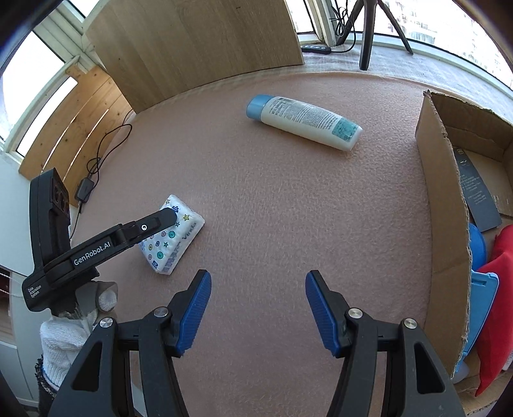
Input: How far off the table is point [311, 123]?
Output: Approximately 2.4 cm
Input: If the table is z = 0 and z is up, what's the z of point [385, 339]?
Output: Approximately 7.4 cm
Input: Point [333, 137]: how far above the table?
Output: Approximately 1.8 cm
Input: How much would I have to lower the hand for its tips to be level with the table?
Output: Approximately 3.7 cm
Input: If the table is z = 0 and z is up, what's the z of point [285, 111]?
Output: Approximately 2.7 cm
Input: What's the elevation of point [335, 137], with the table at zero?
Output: Approximately 1.8 cm
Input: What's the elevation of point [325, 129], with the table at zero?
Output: Approximately 2.2 cm
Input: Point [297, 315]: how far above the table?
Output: Approximately 0.0 cm
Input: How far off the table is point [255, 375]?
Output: Approximately 0.0 cm
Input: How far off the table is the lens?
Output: Approximately 16.2 cm
